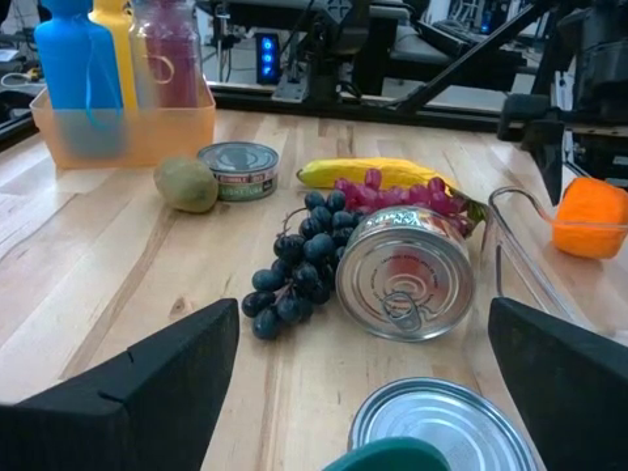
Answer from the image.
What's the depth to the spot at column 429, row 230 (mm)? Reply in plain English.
235 mm from the camera.
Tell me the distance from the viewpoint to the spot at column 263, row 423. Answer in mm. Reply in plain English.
About 226 mm from the camera.
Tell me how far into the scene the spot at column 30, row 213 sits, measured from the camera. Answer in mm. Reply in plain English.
392 mm, roughly.
